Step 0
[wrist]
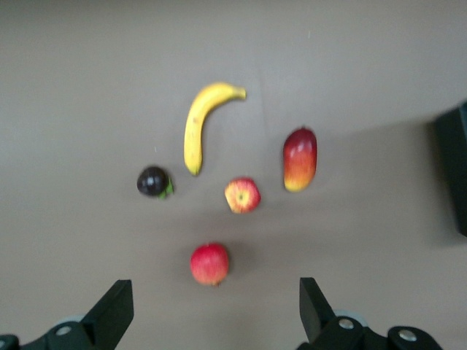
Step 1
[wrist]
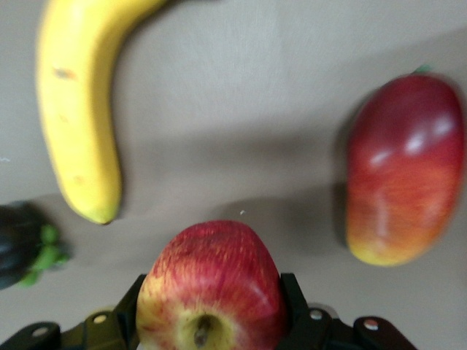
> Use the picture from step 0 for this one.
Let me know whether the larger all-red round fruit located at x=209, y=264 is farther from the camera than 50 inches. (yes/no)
No.
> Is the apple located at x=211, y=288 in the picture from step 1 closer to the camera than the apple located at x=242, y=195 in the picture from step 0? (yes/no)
Yes.
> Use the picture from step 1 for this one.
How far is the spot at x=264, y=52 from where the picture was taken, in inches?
7.3 inches.
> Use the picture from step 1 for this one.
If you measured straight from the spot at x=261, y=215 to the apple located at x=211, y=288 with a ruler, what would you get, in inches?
4.3 inches.
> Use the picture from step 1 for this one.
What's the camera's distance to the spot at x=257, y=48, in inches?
7.3 inches.
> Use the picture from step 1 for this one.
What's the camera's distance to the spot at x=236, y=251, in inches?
5.2 inches.
